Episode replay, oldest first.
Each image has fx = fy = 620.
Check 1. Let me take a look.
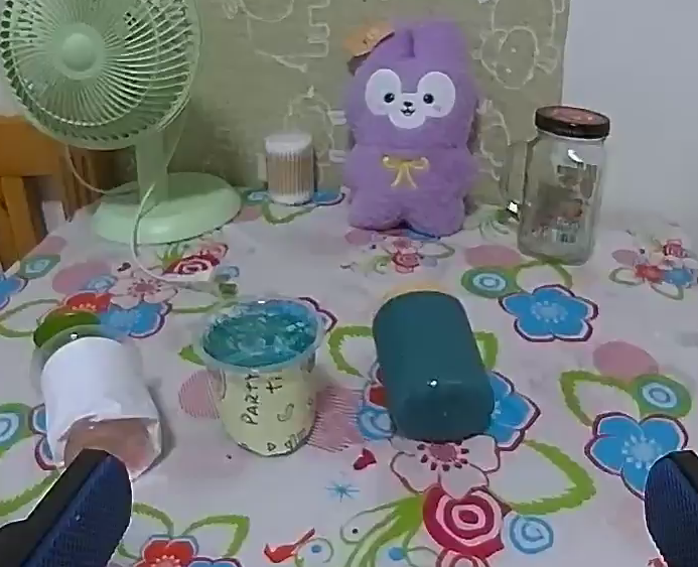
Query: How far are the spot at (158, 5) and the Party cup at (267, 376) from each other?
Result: 35.6 centimetres
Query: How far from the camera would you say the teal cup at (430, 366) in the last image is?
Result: 36.8 centimetres
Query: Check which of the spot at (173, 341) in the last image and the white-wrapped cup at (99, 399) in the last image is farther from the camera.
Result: the spot at (173, 341) in the last image
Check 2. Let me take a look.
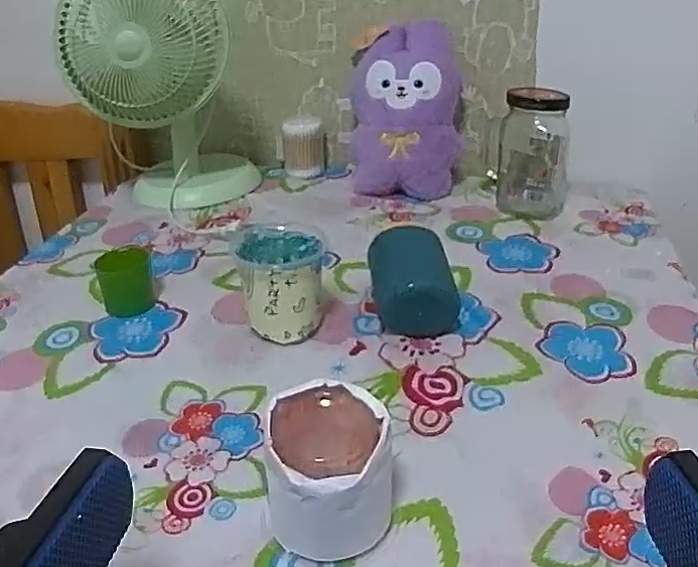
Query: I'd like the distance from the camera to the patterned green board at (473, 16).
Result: 74.0 centimetres
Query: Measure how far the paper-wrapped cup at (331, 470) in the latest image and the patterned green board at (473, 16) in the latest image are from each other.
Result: 65.4 centimetres
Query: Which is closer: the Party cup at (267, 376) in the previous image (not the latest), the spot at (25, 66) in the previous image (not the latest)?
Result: the Party cup at (267, 376) in the previous image (not the latest)
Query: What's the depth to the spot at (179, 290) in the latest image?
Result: 57.2 centimetres
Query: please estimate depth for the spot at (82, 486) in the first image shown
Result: 9.1 centimetres
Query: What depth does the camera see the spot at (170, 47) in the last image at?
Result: 63.1 centimetres
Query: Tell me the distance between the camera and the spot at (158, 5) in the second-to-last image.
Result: 49.3 centimetres
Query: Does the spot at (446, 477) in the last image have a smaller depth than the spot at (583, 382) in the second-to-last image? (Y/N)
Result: Y
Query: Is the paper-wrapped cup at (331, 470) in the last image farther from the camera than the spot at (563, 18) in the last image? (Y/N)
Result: N
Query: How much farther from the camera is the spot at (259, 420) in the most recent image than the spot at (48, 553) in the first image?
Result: 33.2 centimetres
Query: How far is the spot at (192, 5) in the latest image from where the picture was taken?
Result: 61.4 centimetres
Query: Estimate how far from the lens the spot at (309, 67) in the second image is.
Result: 81.7 centimetres
